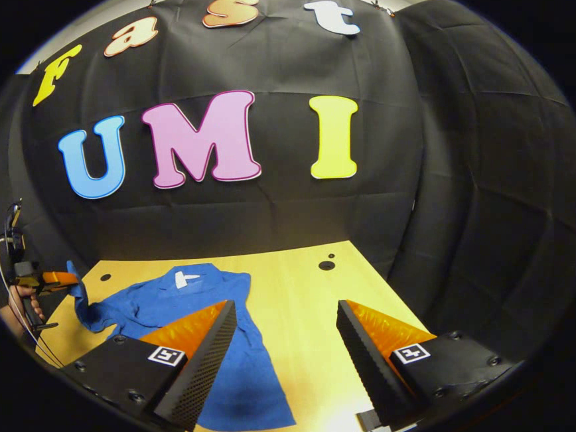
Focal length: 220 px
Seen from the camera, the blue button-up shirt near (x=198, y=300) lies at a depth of 52.6 centimetres.
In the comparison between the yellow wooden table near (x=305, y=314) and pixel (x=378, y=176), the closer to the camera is the yellow wooden table near (x=305, y=314).
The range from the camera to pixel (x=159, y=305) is 48.7 centimetres.
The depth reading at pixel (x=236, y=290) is 57.2 centimetres.
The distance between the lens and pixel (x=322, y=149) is 66.1 centimetres.
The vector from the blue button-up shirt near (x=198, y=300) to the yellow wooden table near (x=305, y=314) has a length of 30.1 centimetres.
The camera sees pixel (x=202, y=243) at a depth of 75.0 centimetres.
